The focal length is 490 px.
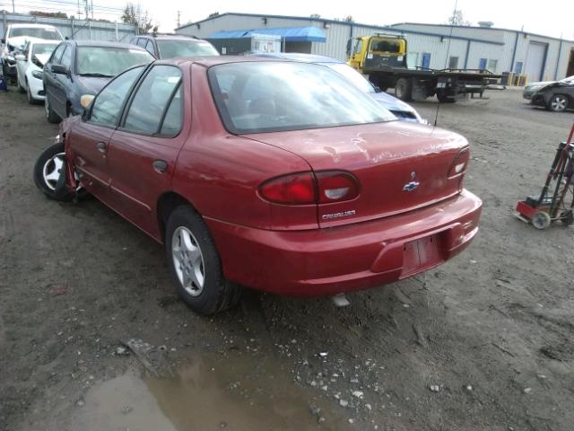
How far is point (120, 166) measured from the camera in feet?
12.2

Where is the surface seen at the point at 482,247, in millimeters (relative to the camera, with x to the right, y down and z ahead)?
(1774, 290, 4500)

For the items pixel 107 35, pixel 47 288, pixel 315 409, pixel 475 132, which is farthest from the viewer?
pixel 107 35

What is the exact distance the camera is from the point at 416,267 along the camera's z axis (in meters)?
2.79

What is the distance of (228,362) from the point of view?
2.80 metres

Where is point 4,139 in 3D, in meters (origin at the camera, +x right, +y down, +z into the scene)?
(-4.94, -1.33, 8.66)

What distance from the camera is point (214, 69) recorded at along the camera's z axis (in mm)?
3248

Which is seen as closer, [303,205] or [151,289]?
[303,205]

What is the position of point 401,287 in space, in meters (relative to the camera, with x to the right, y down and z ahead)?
(0.85, 0.54, 3.70)

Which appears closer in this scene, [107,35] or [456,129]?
[456,129]

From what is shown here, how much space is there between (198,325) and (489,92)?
2574cm

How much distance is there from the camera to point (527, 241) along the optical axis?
4.68m

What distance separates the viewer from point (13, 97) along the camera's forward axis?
14.9 meters

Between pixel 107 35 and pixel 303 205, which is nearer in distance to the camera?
pixel 303 205

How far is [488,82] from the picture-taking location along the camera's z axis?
15.9m

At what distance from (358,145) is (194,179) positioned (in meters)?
0.95

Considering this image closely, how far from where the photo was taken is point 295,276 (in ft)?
8.14

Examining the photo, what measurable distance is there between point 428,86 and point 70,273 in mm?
14950

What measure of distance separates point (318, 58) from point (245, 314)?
7407mm

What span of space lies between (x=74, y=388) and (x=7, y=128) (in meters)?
8.75

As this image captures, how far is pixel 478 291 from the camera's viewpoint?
3674 millimetres

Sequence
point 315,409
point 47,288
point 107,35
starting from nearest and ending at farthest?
point 315,409 → point 47,288 → point 107,35

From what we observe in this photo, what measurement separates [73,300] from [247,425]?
5.49 feet
